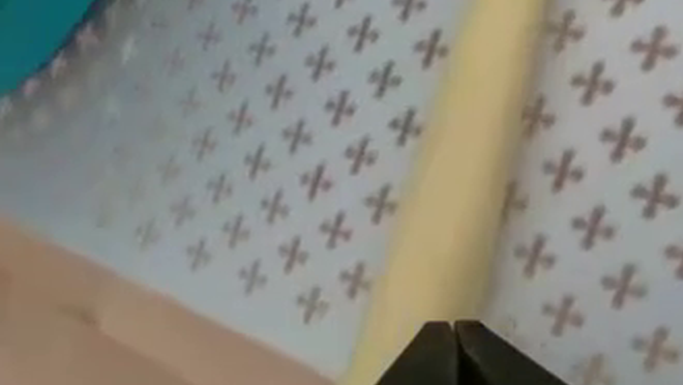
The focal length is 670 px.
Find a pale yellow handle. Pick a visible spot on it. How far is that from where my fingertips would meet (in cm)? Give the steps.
Where the fingertips would meet: at (449, 348), depth ≈ 10.9 cm
Pale yellow handle: at (429, 288), depth ≈ 11.6 cm
Ahead = object depth - fingertip depth = 11.6 - 10.9 = 0.7 cm
Right of the fingertips ≈ -0.3 cm
Down from the fingertips ≈ -0.9 cm
Total distance = √(ahead² + right² + down²) = √(0.7² + (-0.3)² + (-0.9)²) = 1.2 cm
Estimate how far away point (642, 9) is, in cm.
11.5
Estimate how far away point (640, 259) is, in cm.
11.3
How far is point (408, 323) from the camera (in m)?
0.117
